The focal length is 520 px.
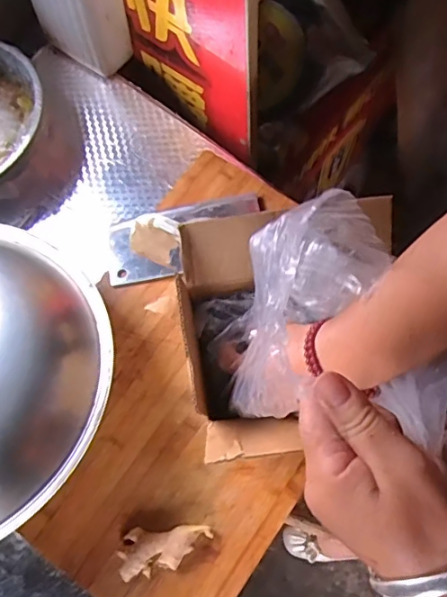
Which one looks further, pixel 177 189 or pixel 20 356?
pixel 177 189

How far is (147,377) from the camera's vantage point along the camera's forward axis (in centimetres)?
58.0

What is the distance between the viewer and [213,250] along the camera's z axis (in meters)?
0.497

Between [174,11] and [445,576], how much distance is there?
618 millimetres

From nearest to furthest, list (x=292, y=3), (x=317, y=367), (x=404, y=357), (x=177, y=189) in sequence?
1. (x=404, y=357)
2. (x=317, y=367)
3. (x=177, y=189)
4. (x=292, y=3)

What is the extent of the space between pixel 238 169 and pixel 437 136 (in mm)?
799

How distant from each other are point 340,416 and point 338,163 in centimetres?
113.1

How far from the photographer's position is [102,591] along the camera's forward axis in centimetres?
51.5

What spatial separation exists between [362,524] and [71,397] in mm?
394

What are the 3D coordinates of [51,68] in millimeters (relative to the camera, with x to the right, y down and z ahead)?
(-231, -310, 735)

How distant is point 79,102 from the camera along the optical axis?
72.0 cm

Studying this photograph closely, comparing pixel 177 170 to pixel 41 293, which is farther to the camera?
pixel 177 170

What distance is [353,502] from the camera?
0.722ft

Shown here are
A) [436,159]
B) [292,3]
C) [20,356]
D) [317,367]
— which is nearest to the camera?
[317,367]

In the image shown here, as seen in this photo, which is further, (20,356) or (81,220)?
(81,220)

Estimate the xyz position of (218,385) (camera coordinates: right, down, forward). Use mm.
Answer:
(-5, 83, 487)

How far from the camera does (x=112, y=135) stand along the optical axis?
2.294 feet

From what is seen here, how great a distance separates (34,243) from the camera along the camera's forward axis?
1.911 ft

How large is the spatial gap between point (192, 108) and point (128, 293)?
32.4 cm

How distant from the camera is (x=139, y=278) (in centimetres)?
61.7

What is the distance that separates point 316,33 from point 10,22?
0.447 meters

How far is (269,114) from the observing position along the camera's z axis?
813 mm

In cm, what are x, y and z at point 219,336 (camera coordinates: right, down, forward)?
(-0.3, 3.7, 50.3)
